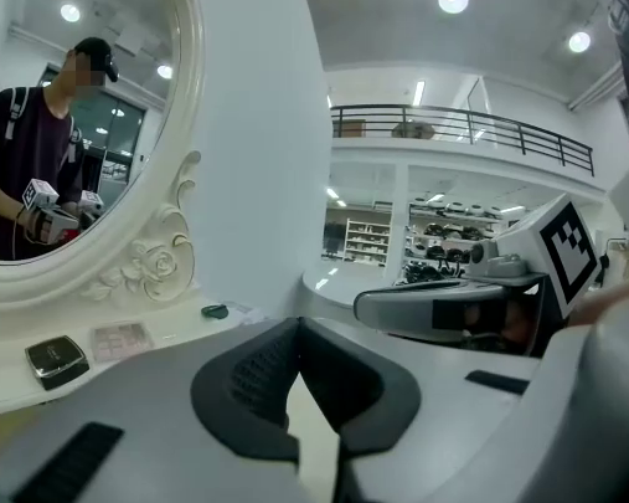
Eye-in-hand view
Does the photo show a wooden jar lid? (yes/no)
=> No.
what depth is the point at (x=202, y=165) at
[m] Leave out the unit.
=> 0.351
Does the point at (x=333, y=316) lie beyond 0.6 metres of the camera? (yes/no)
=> Yes.
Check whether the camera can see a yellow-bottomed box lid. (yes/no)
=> No.
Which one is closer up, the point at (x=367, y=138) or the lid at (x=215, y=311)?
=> lid at (x=215, y=311)
